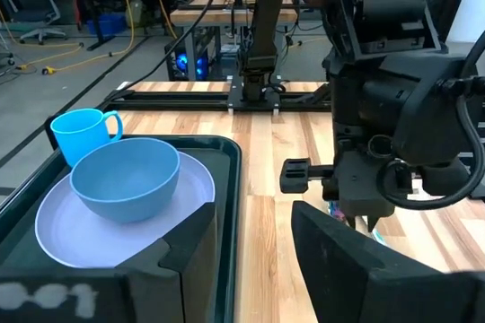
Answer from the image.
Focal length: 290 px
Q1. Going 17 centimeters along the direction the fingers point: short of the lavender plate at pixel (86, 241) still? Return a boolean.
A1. true

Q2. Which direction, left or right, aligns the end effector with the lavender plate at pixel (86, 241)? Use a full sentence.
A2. To grasp the lavender plate at pixel (86, 241), the jaws have to slide left.

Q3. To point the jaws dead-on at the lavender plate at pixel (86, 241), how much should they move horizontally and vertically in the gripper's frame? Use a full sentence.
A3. Aligning the claw with the lavender plate at pixel (86, 241) in the end effector's frame takes 19.9 centimeters left and 16.7 centimeters down.

